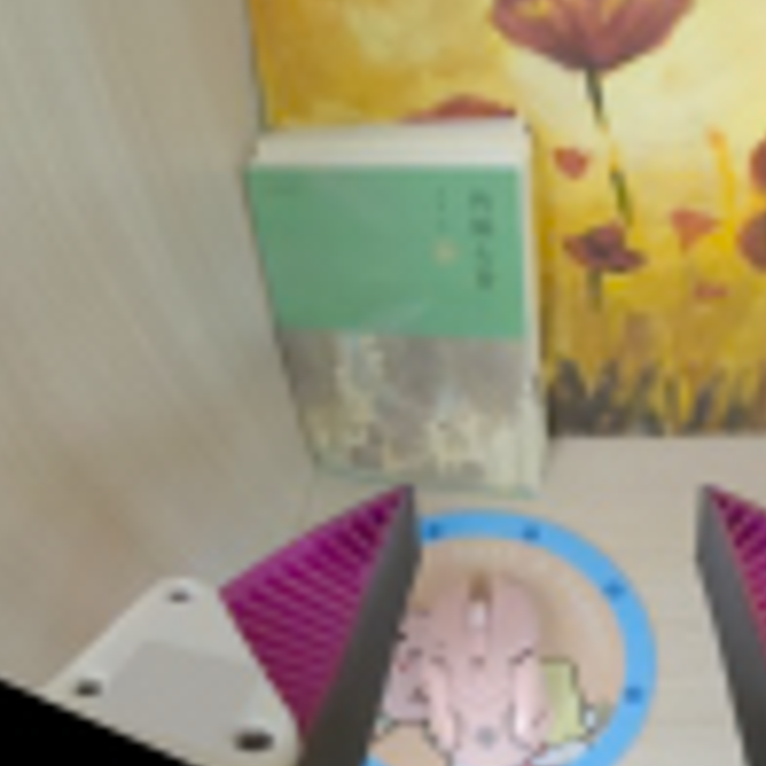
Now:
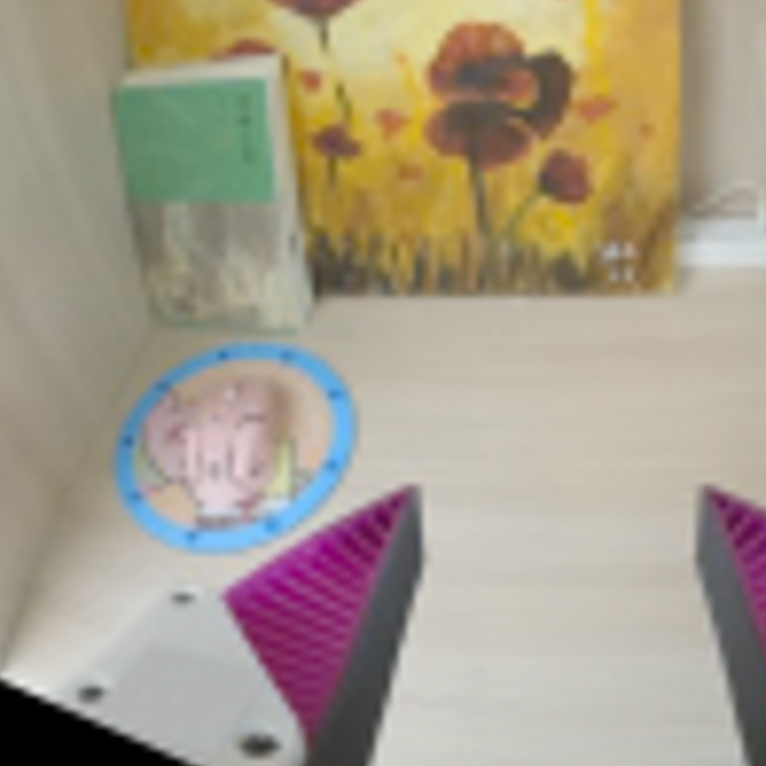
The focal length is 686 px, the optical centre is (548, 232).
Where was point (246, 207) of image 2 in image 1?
[474, 345]
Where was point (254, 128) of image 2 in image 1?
[496, 240]
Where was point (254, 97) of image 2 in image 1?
[498, 195]
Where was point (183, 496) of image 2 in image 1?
[426, 747]
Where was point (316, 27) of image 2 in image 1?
[584, 84]
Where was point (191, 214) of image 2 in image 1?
[382, 350]
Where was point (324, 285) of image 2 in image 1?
[562, 424]
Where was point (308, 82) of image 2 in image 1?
[569, 164]
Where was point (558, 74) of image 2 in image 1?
out of view
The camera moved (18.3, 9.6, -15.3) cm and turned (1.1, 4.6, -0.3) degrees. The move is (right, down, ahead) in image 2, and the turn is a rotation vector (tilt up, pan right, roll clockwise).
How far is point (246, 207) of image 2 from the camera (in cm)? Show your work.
In image 1: (474, 345)
Lens distortion: too large to triangulate
Estimated depth: about 55.0 cm
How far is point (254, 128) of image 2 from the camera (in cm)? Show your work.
In image 1: (496, 240)
Lens distortion: too large to triangulate
Estimated depth: about 52.2 cm
